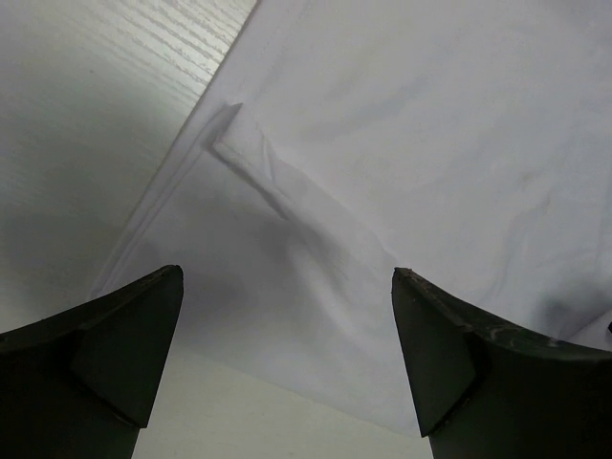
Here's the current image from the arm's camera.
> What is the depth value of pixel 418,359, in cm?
11.5
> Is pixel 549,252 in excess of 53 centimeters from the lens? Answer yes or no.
No.
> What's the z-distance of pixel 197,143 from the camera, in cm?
17.3
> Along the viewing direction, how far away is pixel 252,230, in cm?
19.7
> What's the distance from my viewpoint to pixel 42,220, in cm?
16.1
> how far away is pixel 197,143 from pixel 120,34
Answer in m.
0.051
